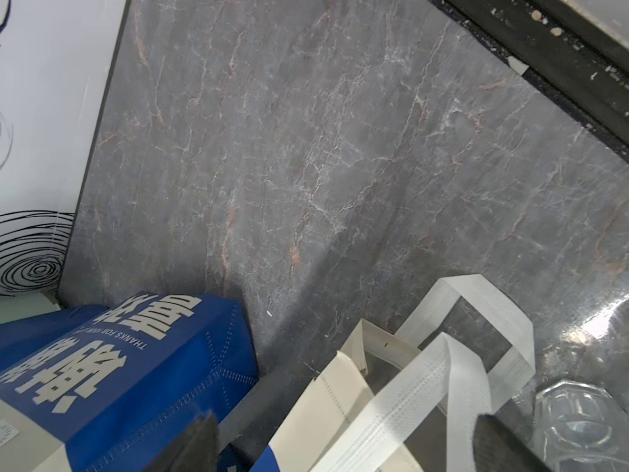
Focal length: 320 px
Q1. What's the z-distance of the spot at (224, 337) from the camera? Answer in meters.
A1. 0.384 metres.

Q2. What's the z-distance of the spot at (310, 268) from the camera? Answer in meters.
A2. 0.361 metres.

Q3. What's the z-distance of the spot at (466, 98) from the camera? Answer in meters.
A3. 0.252 metres.

